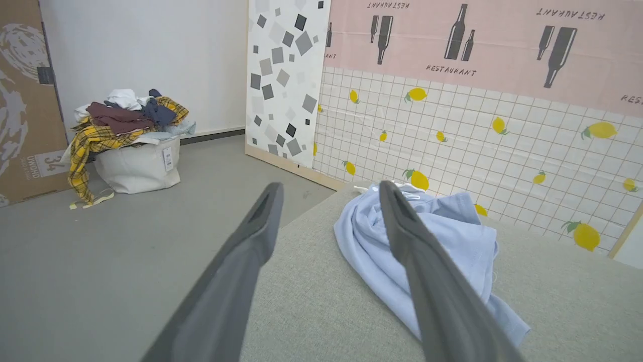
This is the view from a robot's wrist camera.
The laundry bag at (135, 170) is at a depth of 109.1 centimetres.
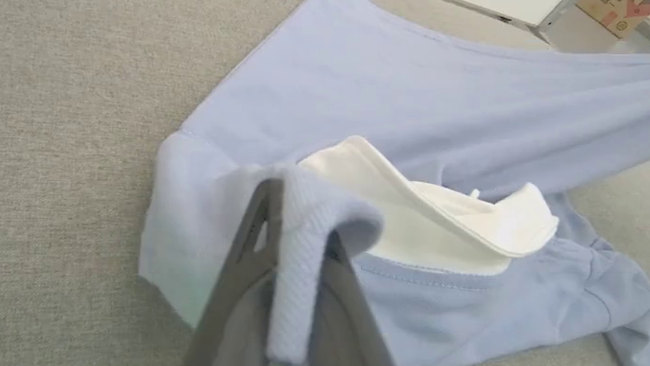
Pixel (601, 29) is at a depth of 252.6 centimetres.
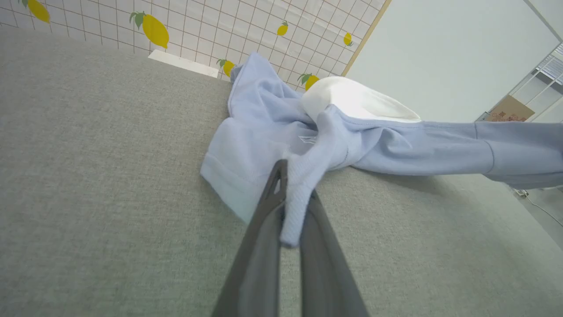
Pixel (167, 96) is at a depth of 23.3 centimetres.
